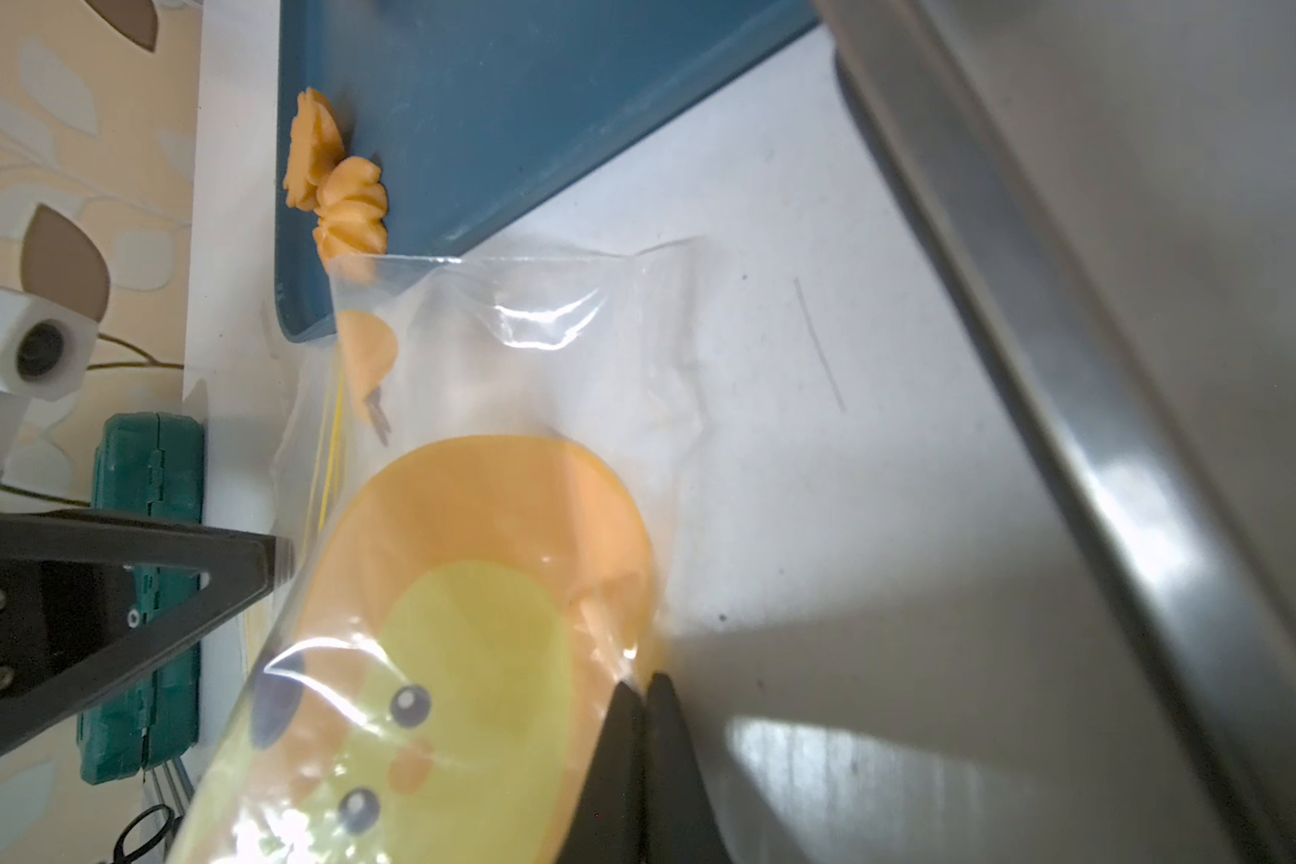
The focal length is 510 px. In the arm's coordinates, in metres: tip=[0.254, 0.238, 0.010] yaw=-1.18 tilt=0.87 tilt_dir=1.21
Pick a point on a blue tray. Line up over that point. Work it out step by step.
Blue tray: pixel (491, 82)
Where the gripper would land: (654, 699)
Gap right in the image ≈ -0.051 m
Gap up in the image ≈ 0.139 m
Image right, in the arm's axes = (cos(yaw), sin(yaw)) = (cos(-1.18), sin(-1.18)) = (0.381, -0.925)
Image up, in the arm's axes = (-sin(yaw), cos(yaw)) = (0.925, 0.381)
Move = gap right × image right + gap up × image up = -0.051 × (0.381, -0.925) + 0.139 × (0.925, 0.381) = (0.109, 0.100) m
Goal = tip + move = (0.254, 0.238) + (0.109, 0.100) = (0.363, 0.338) m
Length of the move = √(0.109² + 0.100²) = 0.148 m
Lined up before the move (within 0.02 m)? 0.148 ≥ 0.02, so no
